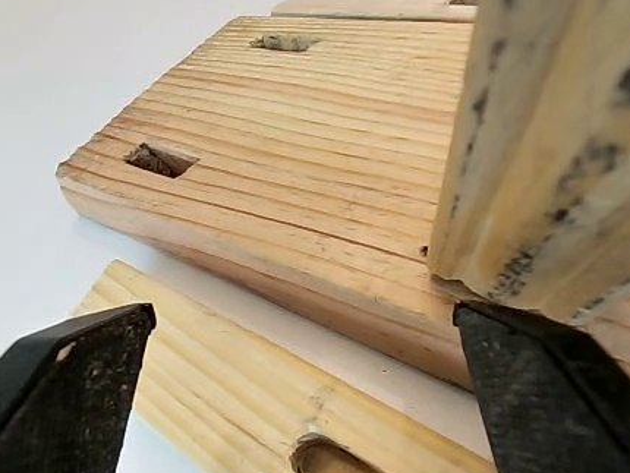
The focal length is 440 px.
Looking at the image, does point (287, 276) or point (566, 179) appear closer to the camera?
point (566, 179)

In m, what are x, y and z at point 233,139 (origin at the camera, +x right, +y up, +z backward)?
(-0.033, 0.038, -0.181)

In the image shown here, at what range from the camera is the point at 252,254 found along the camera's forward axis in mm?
137

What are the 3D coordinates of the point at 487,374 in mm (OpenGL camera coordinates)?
(31, -25, -81)

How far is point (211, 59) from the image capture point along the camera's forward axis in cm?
23.7

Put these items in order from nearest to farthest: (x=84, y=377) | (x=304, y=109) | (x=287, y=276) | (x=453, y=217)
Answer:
1. (x=84, y=377)
2. (x=453, y=217)
3. (x=287, y=276)
4. (x=304, y=109)

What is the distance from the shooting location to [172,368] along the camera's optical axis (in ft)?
0.399

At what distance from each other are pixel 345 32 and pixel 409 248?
144 mm

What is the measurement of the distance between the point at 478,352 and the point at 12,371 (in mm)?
78

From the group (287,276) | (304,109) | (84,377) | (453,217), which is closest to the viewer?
(84,377)

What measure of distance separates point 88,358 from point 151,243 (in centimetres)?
11.9

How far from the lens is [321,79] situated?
0.200 meters

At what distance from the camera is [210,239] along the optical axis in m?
0.147

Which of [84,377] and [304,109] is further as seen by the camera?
[304,109]

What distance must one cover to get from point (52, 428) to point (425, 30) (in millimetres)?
214

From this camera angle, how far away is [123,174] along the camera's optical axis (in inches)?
7.07

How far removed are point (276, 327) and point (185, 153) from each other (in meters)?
0.083

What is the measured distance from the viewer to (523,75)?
0.066 metres

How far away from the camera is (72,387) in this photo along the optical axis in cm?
6.4

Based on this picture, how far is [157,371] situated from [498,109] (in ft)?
0.347

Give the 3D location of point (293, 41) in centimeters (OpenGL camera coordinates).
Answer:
(-1.1, 9.7, -23.5)

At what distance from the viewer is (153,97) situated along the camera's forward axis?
221mm

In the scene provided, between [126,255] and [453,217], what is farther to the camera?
[126,255]
